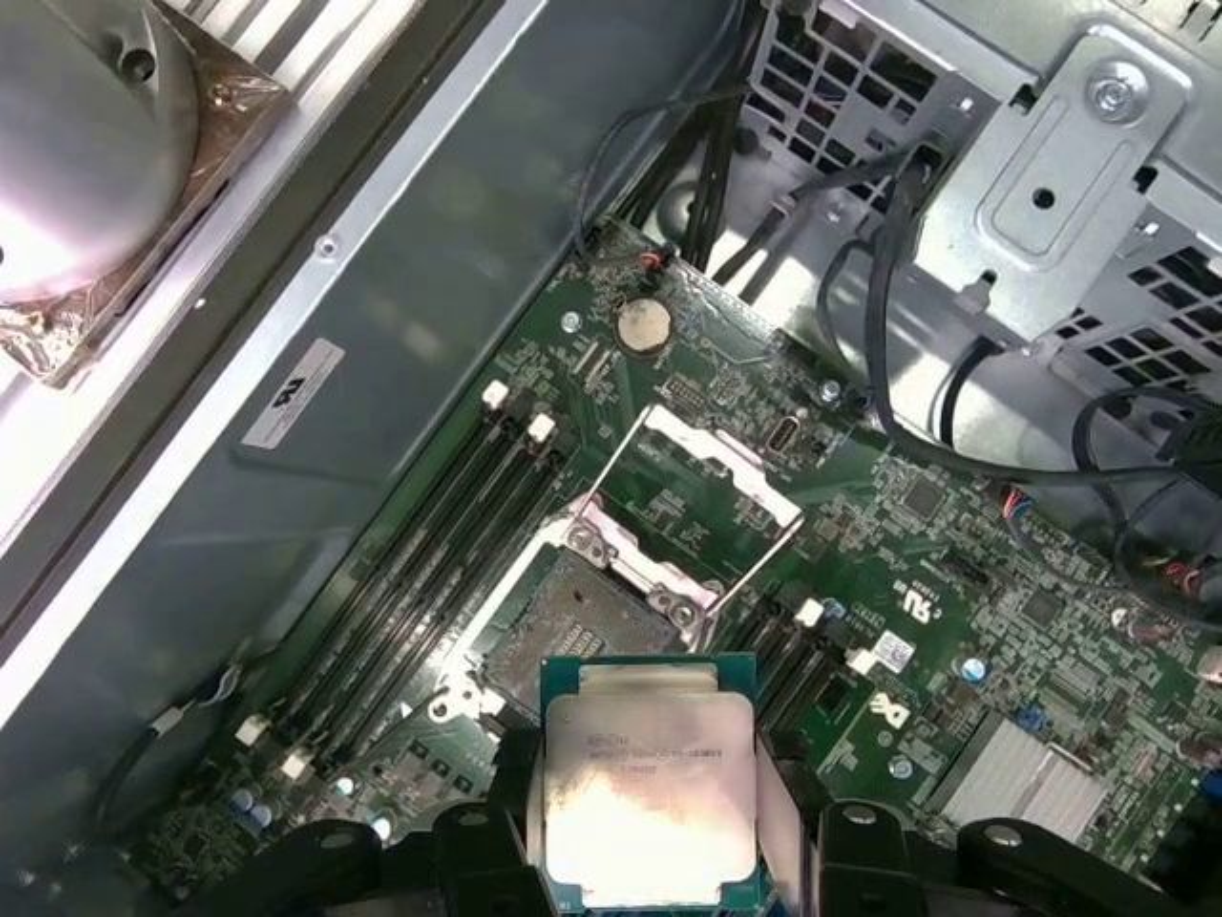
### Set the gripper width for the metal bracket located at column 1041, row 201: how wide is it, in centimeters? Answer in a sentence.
For the metal bracket located at column 1041, row 201, the width is 4.7 centimeters.

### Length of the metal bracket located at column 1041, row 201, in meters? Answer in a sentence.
At full length, the metal bracket located at column 1041, row 201 measures close to 0.086 meters.

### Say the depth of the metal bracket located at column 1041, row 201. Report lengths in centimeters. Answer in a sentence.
The range from the camera to the metal bracket located at column 1041, row 201 is 20.8 centimeters.

